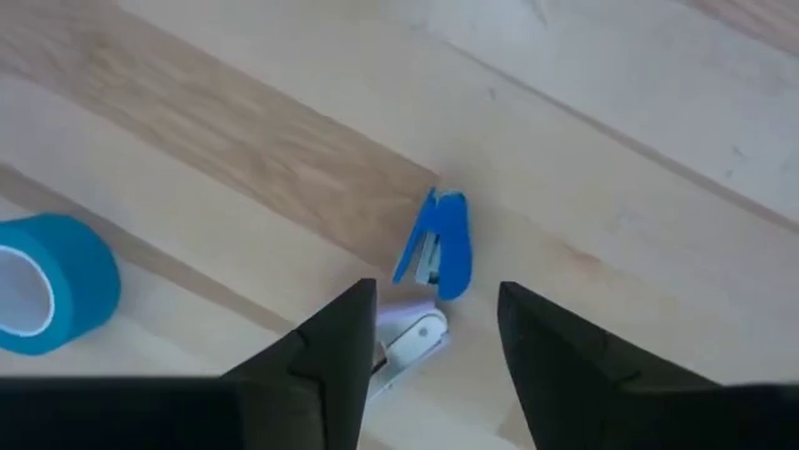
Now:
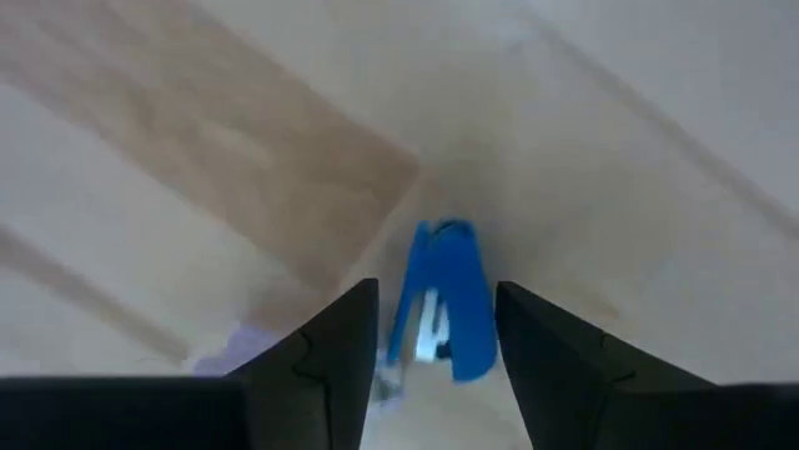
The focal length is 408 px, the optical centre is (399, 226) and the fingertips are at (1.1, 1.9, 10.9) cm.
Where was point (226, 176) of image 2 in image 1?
[314, 201]
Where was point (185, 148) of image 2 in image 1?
[286, 185]
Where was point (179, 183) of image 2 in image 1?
[282, 209]
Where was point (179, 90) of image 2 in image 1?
[279, 147]
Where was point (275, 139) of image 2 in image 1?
[344, 172]
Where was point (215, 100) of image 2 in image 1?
[303, 151]
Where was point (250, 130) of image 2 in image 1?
[327, 168]
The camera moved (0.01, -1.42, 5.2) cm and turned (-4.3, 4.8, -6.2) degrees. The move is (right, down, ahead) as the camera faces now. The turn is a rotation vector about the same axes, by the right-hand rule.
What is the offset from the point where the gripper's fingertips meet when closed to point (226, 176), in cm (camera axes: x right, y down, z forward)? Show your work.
Same point in image 1: (314, 201)
Lens distortion: small
Without the rotation = (314, 201) rotated by (4.3, -4.8, 6.2) degrees = (282, 158)
Parallax in x = 282 - 226 = 56 px
Pixels from centre = 282 - 399 = -117 px
Depth = (focal length * move right - pixels from centre * move ahead) / parallax = (408 * 0.01 - (-117) * 5.2) / 56 = (4.08 - (-608.4)) / 56 = 612.48 / 56 = 10.9 cm
Right of the camera = (x - centre x) * depth / focal length = (226 - 399) * 10.9 / 408 = -4.6 cm
Down from the camera = (y - centre y) * depth / focal length = (176 - 226) * 10.9 / 408 = -1.3 cm
From the fingertips = (right, down, depth) - fingertips = (-4.6, -1.3, 10.9) - (1.1, 1.9, 10.9) = (-5.7, -3.2, 0.0) cm
Would closing now pinch that exact spot? no
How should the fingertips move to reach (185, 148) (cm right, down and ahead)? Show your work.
Same point in image 1: (286, 185)
Lens distortion: small
Without the rotation = (286, 185) rotated by (4.3, -4.8, 6.2) degrees = (254, 138)
Parallax in x = 254 - 185 = 69 px
Pixels from centre = 254 - 399 = -145 px
Depth = (focal length * move right - pixels from centre * move ahead) / parallax = (408 * 0.01 - (-145) * 5.2) / 69 = (4.08 - (-754)) / 69 = 758.08 / 69 = 11.0 cm
Right of the camera = (x - centre x) * depth / focal length = (185 - 399) * 11.0 / 408 = -5.8 cm
Down from the camera = (y - centre y) * depth / focal length = (148 - 226) * 11.0 / 408 = -2.1 cm
From the fingertips = (right, down, depth) - fingertips = (-5.8, -2.1, 11.0) - (1.1, 1.9, 10.9) = (-6.9, -4.0, 0.1) cm
Would closing now pinch that exact spot? no
